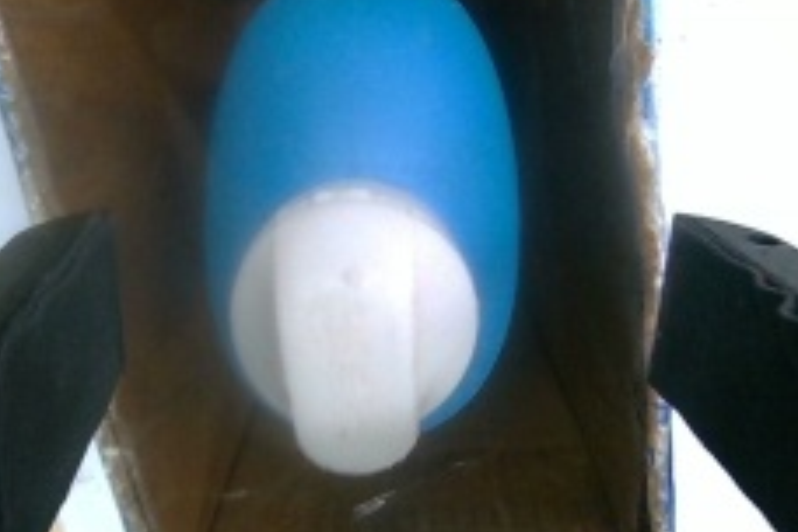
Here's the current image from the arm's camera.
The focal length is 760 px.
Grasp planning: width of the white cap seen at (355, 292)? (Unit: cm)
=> 3.1 cm.
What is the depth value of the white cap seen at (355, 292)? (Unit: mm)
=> 91 mm.
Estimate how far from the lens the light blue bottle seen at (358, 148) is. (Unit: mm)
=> 108 mm.
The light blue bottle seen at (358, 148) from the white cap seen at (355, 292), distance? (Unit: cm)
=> 2.5 cm.
